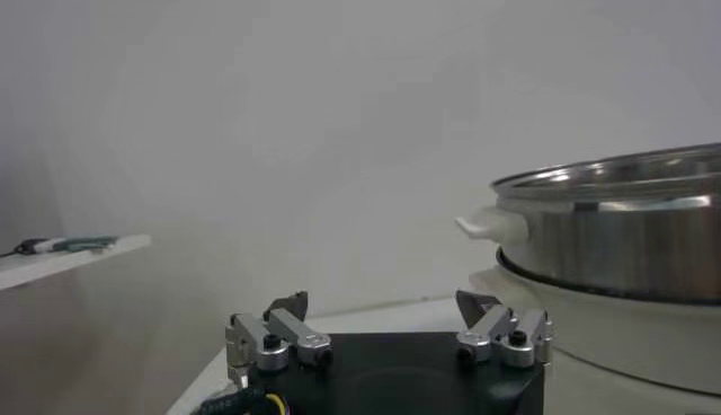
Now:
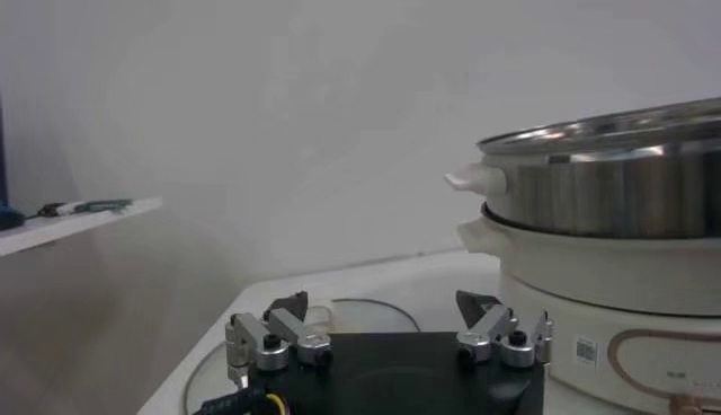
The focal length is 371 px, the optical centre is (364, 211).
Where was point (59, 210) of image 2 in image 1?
[37, 247]
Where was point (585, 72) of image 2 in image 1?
[589, 112]
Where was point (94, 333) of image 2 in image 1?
[68, 380]
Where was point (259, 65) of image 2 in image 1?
[258, 101]
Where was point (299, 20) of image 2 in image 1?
[300, 58]
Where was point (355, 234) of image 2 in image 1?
[354, 275]
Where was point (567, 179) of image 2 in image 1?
[595, 230]
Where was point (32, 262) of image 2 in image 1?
[6, 301]
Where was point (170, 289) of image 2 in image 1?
[155, 332]
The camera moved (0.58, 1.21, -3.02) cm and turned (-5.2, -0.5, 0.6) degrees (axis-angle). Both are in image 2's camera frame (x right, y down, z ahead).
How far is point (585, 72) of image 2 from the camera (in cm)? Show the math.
In image 1: (589, 112)
Lens distortion: small
Without the rotation = (589, 112) rotated by (5.2, 0.5, -0.6) degrees = (599, 72)
Shift in x = 599 - 585 = 14 px
Pixels from centre = 599 - 364 = 235 px
Depth = (focal length × move right - pixels from centre × move ahead) / shift = (371 × 0.58 - 235 × (-3.02)) / 14 = (215.18 - (-709.7)) / 14 = 924.88 / 14 = 66.1 cm
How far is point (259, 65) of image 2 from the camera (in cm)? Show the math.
In image 1: (258, 101)
Lens distortion: small
Without the rotation = (258, 101) rotated by (5.2, 0.5, -0.6) degrees = (257, 65)
Shift in x = 257 - 259 = -2 px, too small to triangulate
Estimated depth ≈ 67.1 cm
